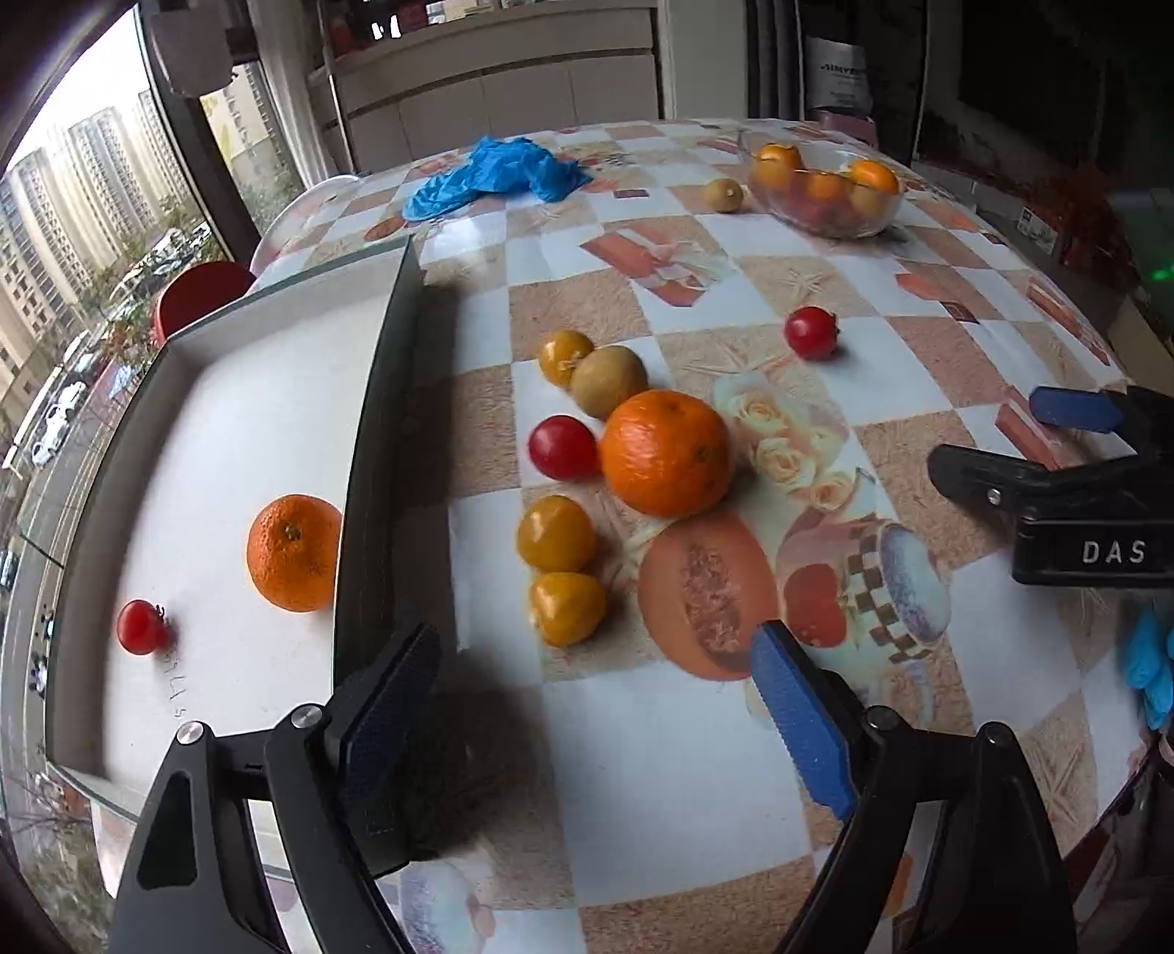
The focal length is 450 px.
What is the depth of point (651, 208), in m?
0.263
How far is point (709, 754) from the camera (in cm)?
10.2
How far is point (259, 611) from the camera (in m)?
0.130
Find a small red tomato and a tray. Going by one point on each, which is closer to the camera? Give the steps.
Small red tomato: at (564, 452), depth ≈ 14.0 cm
Tray: at (271, 398), depth ≈ 19.4 cm
Comparison: 14.0 < 19.4
Answer: small red tomato
